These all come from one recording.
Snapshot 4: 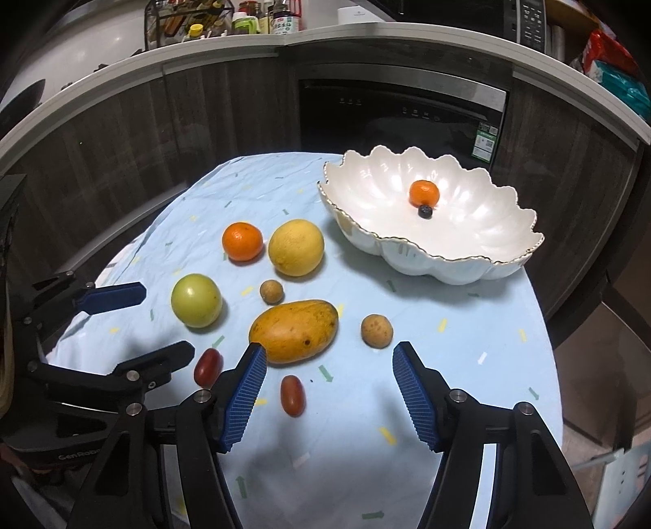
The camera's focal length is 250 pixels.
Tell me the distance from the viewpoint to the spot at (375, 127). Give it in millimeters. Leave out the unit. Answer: 561
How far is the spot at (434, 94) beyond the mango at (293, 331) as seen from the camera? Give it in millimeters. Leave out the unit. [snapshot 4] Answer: 228
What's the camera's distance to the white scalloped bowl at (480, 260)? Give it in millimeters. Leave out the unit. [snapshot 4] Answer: 171
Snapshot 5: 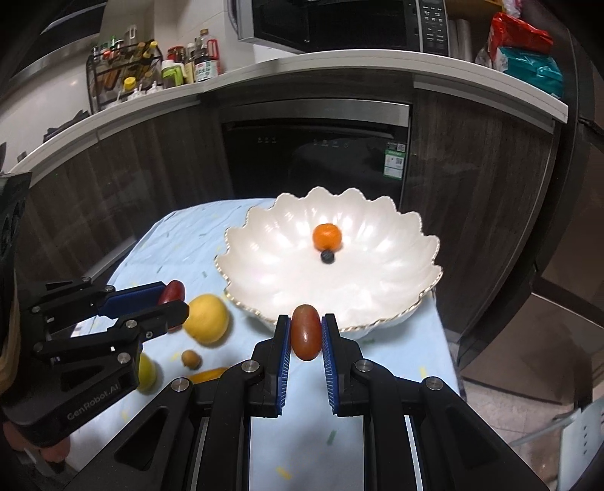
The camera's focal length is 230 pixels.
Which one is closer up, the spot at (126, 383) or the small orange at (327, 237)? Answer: spot at (126, 383)
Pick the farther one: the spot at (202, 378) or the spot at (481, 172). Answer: spot at (481, 172)
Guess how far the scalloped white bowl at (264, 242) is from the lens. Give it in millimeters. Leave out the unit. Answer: 361
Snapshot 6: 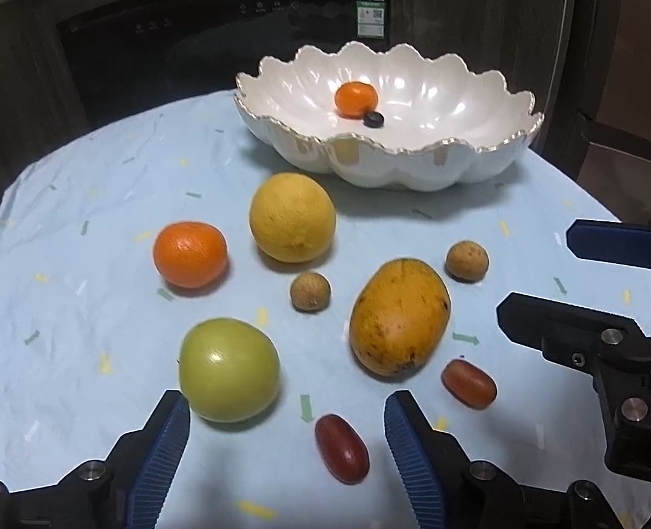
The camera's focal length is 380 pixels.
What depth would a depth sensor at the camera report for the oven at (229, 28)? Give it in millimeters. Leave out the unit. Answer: 531
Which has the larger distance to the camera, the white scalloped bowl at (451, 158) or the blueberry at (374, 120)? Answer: blueberry
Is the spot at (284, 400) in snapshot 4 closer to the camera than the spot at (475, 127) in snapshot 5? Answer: Yep
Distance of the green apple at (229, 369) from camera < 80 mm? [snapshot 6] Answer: Nope
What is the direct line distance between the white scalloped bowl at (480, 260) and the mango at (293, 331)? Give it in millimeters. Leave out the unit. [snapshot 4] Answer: 153
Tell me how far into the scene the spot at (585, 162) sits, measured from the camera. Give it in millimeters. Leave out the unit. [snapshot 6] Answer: 541
